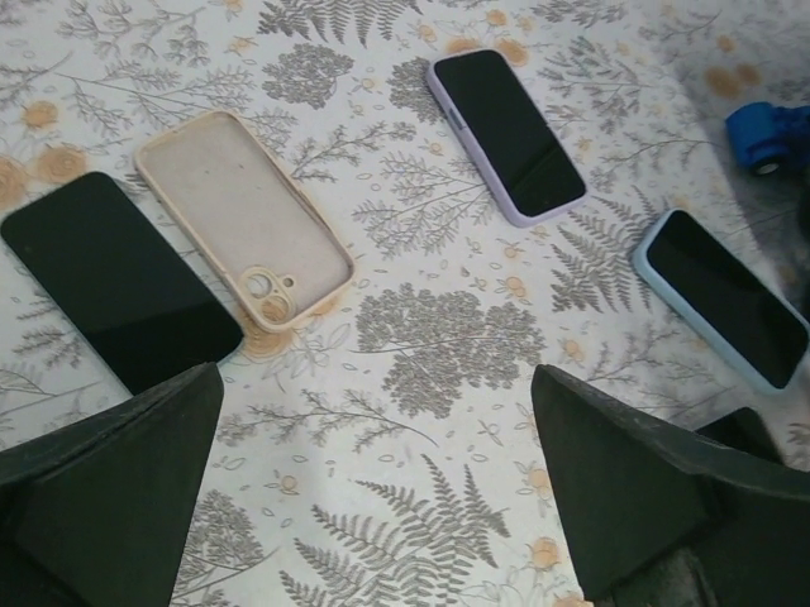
Laterally, the blue-cased phone lies away from the gripper tips by 28 cm right.
Laterally, the beige case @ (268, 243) lies away from the gripper tips by 7 cm left.
Moving straight along its axis, the tool tip reaches the level of the beige case after 17 cm.
The gripper's remaining advance to be level with the blue-cased phone is 18 cm.
